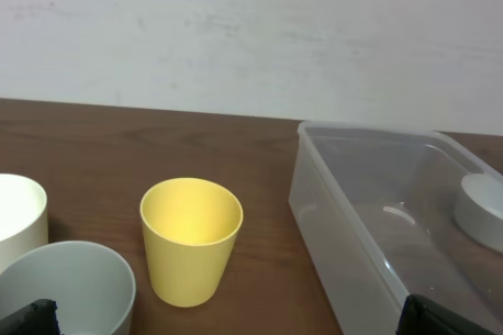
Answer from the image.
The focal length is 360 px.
Q1. Relative distance to fingertips: is the container at <375, 189> or the yellow cup at <191, 211> closer?
Options: the container | the yellow cup
A1. the yellow cup

